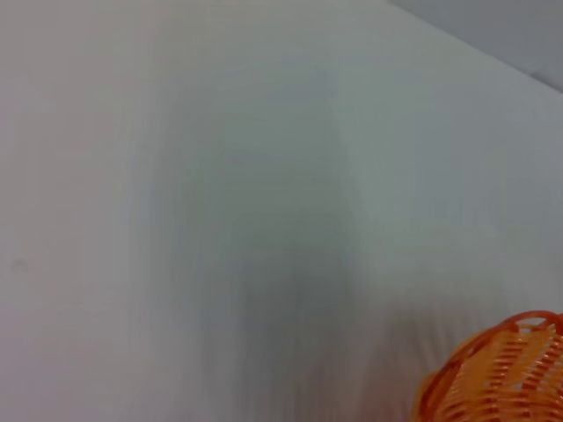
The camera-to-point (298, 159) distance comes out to 265 mm.
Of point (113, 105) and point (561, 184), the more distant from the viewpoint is point (561, 184).
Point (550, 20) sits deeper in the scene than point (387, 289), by 150 mm.
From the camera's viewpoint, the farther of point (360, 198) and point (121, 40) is point (360, 198).
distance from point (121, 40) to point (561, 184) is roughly 357 mm
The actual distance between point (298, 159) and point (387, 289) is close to 78 mm.
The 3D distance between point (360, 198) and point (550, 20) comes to 255 mm.
